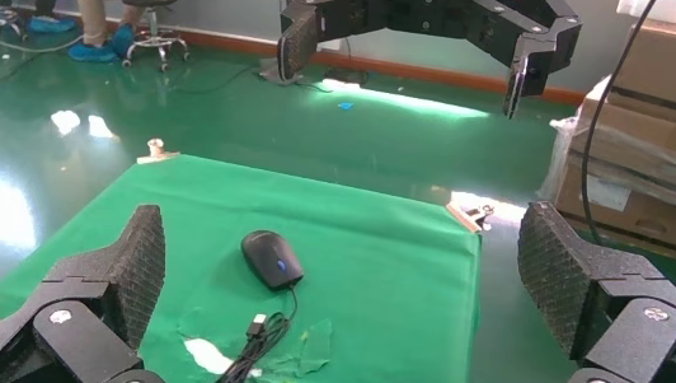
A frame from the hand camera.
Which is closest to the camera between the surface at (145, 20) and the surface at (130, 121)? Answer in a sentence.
Comparing how far the surface at (145, 20) and the surface at (130, 121) are from the camera, the nearer is the surface at (130, 121).
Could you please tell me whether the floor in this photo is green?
Yes, it is green.
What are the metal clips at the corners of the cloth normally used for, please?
They are normally used to hold sheets of paper or fabric firmly in place.
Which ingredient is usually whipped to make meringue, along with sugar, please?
Egg whites.
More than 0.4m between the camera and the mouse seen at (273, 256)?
yes
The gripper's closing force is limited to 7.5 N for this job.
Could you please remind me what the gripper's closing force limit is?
The closing force is limited to 7.5 N for this job.
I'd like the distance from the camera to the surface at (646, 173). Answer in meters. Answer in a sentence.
Relative to the camera, the surface at (646, 173) sits at a depth of 1.69m.
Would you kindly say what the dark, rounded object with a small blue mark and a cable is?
A wired computer mouse.
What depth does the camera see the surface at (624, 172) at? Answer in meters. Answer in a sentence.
The picture puts the surface at (624, 172) at a depth of 1.72m.
